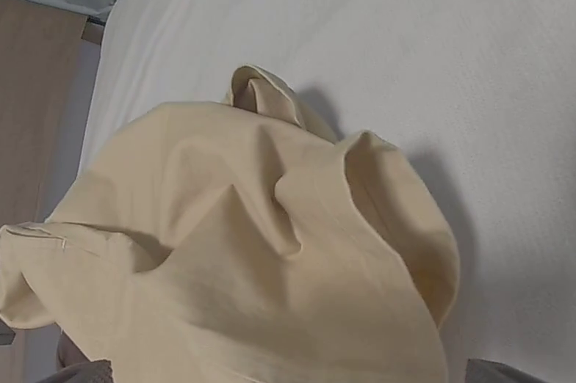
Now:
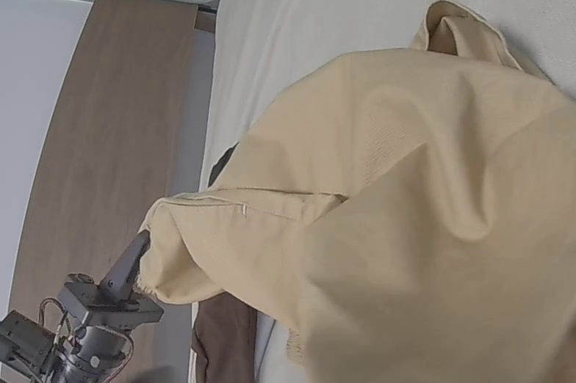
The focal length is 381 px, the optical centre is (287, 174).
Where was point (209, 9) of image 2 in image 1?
[98, 22]
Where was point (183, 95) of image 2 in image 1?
[62, 109]
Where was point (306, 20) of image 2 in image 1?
[174, 51]
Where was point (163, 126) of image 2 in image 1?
[39, 140]
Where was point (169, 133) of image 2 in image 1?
[44, 148]
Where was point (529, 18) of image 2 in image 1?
[337, 82]
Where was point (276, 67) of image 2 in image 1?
[145, 94]
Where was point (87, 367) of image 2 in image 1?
out of view
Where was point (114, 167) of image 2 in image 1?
out of view
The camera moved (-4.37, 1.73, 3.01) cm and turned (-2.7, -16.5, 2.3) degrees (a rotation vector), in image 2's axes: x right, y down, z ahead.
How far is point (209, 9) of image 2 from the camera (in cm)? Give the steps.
In image 1: (98, 22)
Lens distortion: too large to triangulate
Depth ≈ 140.8 cm
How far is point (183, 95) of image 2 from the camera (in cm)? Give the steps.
In image 1: (62, 109)
Lens distortion: too large to triangulate
Depth ≈ 122.2 cm
